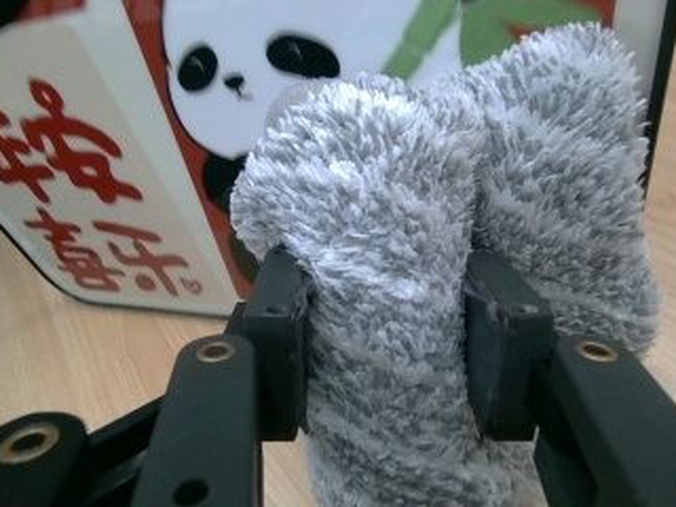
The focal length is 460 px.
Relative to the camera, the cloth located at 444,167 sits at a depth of 8cm.
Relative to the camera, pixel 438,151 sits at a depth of 8cm.
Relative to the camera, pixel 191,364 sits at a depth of 7cm.
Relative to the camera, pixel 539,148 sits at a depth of 9cm.
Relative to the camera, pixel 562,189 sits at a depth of 9cm.
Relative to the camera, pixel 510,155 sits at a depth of 9cm.
